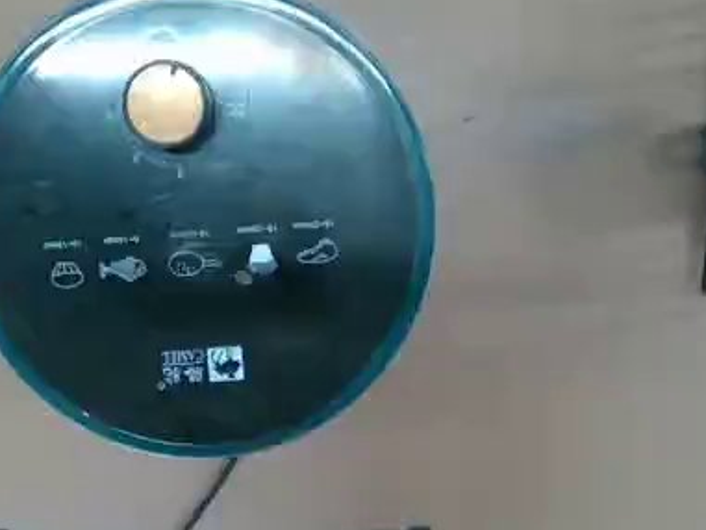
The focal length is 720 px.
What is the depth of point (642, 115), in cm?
53.7
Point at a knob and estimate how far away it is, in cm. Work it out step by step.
Position in the image: (163, 93)
Edge pixels: (166, 62), (166, 147)
Apparent span = 147 − 62 = 85 px
Physical span ≈ 3.2 cm
Distance = focal length × physical span / apparent span = 720 × 3.2 / 85 = 27.1 cm
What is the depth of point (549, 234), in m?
0.560
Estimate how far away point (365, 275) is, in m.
0.312
